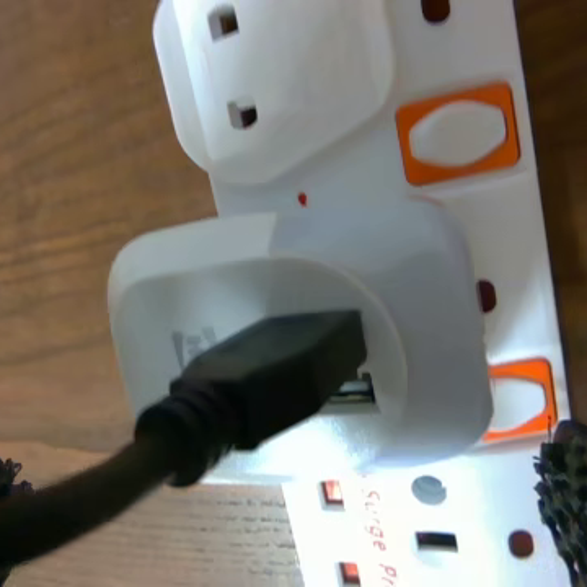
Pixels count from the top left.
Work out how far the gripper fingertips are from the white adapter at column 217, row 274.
I'd put it at 0.039 meters.
